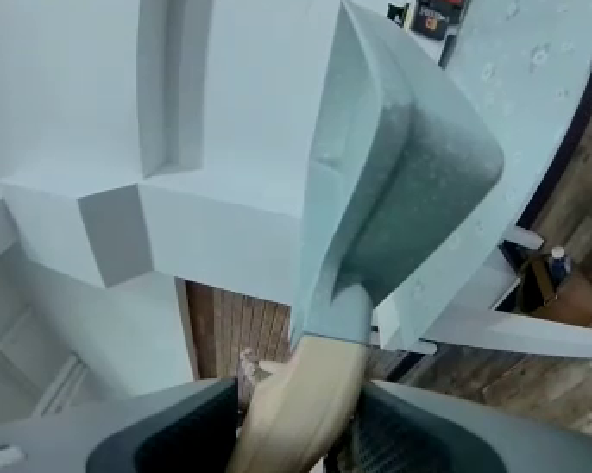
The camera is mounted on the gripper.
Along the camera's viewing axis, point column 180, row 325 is 1.3 m out.
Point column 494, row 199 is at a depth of 0.2 m.
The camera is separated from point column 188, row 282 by 1.3 m.
